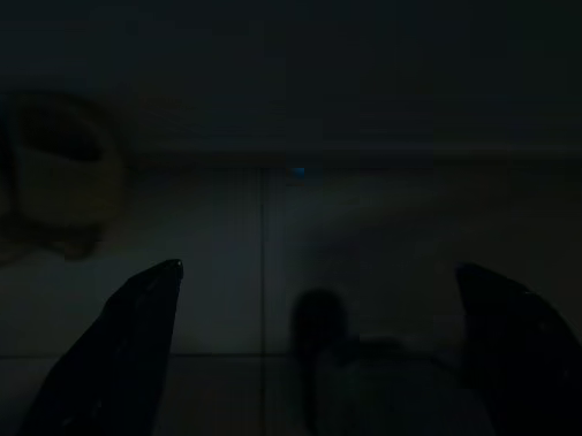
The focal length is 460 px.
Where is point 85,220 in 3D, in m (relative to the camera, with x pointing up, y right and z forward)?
(-0.003, -0.232, 0.517)

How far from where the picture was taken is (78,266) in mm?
617

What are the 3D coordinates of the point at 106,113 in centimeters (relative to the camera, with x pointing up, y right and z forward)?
(11.8, -20.8, 51.5)

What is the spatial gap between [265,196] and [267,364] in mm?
230

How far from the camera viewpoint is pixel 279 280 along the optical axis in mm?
632

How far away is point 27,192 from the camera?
1.577ft

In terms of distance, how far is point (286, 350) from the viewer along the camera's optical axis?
2.013ft

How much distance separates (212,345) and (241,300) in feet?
0.230

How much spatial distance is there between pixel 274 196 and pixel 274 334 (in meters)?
0.191

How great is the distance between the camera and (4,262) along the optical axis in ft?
1.992

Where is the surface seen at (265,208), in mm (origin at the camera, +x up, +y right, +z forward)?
(13, -36, 649)

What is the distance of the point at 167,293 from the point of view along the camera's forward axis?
9.9cm

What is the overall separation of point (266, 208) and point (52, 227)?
10.72 inches

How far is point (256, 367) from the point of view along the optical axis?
607 millimetres

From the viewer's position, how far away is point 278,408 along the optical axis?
1.960 feet

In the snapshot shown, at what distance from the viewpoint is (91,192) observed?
501 millimetres

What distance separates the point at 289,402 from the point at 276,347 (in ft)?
0.235

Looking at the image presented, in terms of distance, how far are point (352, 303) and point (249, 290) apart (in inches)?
5.57
